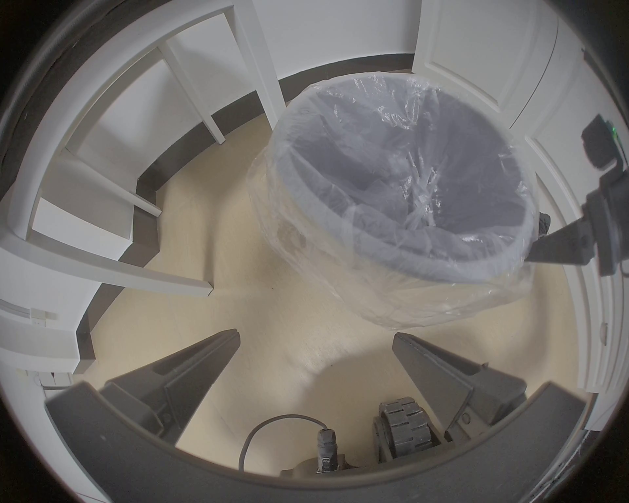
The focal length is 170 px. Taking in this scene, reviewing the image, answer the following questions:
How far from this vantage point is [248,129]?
0.487 metres

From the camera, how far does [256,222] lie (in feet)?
1.211

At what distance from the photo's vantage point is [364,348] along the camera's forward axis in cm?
27.5

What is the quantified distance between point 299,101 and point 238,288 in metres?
0.338

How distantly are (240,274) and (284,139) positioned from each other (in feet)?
0.981

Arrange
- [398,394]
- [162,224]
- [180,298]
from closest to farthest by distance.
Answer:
1. [398,394]
2. [180,298]
3. [162,224]

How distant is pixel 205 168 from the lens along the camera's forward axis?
0.459 meters

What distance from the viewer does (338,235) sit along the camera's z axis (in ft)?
0.286

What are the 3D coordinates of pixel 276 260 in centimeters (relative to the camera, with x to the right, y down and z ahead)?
(-7.8, 1.7, 34.0)

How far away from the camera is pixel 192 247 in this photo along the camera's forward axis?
1.254 feet

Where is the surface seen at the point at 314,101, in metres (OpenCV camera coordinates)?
(0.000, -0.146, 0.131)

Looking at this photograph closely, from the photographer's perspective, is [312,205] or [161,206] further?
[161,206]

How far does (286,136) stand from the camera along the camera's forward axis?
0.114m

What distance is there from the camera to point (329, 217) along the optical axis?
8.9cm

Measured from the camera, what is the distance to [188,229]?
15.78 inches

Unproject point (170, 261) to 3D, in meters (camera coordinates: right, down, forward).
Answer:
(-0.402, 0.027, 0.383)

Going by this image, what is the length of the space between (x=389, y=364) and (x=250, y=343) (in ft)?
0.886

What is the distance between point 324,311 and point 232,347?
0.234m

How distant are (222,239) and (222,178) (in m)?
0.198

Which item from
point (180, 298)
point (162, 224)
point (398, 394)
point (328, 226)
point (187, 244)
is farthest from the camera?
point (162, 224)

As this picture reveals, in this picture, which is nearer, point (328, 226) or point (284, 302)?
point (328, 226)

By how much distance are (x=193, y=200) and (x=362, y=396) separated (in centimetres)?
64.5

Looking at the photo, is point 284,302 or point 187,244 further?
point 187,244
